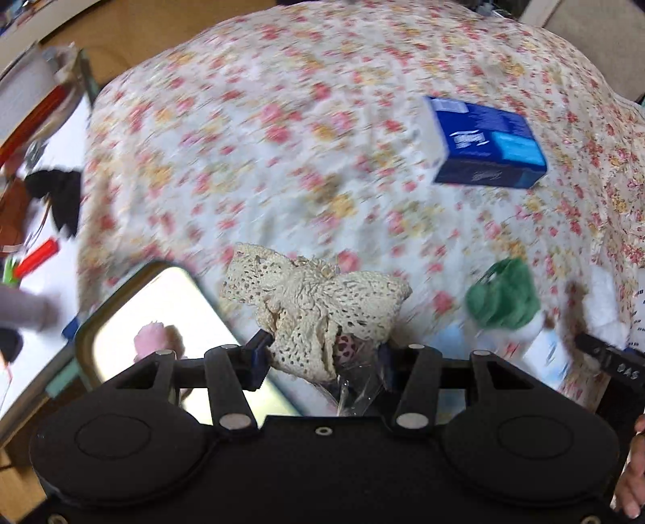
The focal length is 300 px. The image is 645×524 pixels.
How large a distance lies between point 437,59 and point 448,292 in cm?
38.7

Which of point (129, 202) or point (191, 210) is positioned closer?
point (191, 210)

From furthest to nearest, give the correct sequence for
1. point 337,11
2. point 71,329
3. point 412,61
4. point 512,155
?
1. point 337,11
2. point 412,61
3. point 71,329
4. point 512,155

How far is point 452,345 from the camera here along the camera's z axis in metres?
0.234

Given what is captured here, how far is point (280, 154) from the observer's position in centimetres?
30.8

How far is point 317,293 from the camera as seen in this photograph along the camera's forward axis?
0.135 meters

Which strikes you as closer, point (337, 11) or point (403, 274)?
point (403, 274)

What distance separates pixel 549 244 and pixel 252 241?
35.7 centimetres

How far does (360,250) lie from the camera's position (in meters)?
0.289

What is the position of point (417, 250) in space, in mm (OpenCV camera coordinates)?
(93, -13, 294)

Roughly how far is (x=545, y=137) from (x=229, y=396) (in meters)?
0.552

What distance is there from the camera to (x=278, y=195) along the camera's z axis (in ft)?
0.967

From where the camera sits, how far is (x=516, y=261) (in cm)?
24.1

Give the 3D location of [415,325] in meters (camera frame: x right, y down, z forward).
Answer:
(0.085, 0.059, 0.273)

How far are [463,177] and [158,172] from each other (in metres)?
0.356

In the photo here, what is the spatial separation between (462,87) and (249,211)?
0.376 m

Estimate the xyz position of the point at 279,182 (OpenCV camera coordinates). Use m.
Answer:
(-0.046, -0.083, 0.299)

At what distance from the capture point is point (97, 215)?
0.980ft

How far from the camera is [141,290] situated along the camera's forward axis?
1.078ft

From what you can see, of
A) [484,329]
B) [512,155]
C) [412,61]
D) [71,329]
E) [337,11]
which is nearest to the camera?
[484,329]

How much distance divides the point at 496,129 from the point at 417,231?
0.529ft

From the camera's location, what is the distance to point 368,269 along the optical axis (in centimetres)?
28.5

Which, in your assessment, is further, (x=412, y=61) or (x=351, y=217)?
(x=412, y=61)
